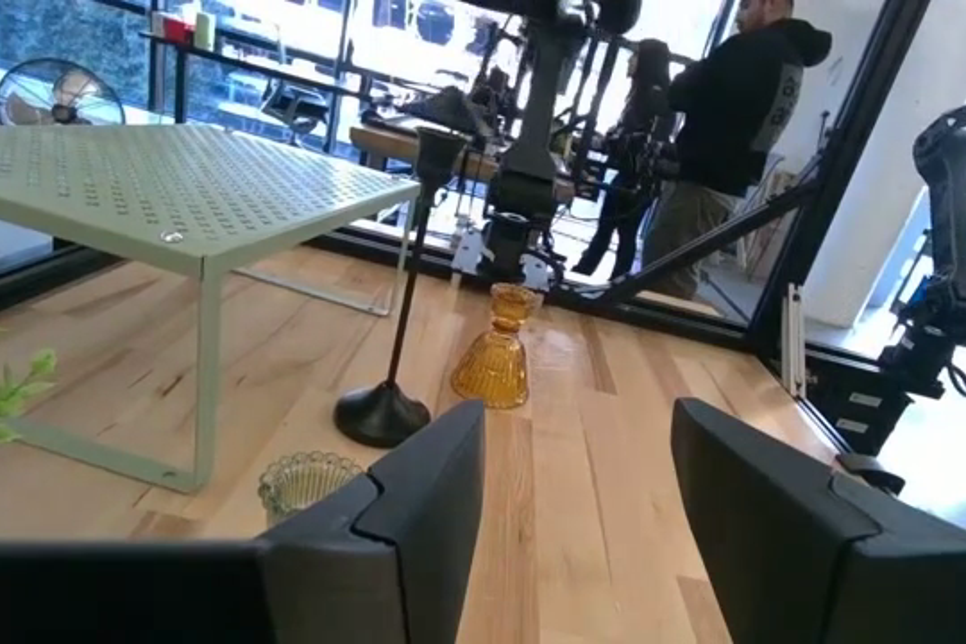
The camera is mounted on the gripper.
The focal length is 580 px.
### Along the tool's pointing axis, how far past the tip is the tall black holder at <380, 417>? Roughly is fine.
28 cm.

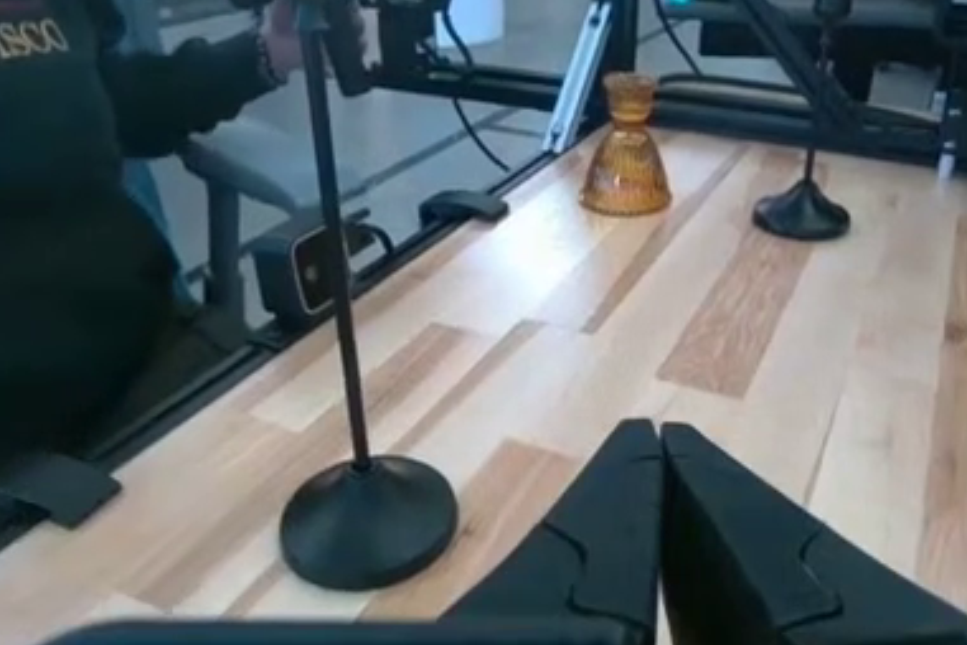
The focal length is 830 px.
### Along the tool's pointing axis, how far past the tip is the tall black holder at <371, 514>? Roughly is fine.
17 cm.

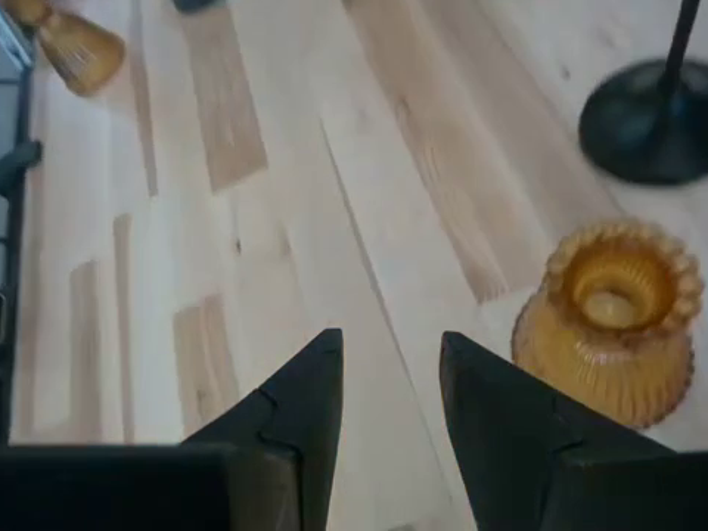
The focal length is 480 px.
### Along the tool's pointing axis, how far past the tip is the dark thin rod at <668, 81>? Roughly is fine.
12 cm.

